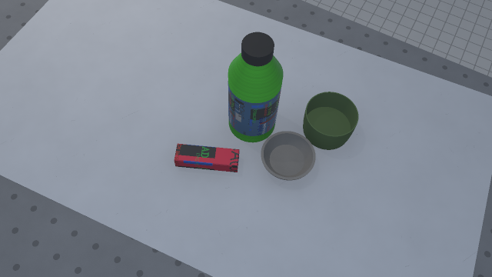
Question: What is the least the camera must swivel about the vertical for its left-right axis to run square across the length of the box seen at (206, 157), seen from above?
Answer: 88 deg

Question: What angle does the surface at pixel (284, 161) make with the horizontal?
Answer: 0 deg

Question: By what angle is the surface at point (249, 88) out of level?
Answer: 62 deg

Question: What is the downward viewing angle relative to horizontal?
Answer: 61 deg

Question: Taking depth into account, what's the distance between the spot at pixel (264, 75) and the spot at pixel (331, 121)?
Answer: 13.7 cm

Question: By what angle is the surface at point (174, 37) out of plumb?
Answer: 90 deg

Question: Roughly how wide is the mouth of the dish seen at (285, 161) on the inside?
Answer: 5.4 cm

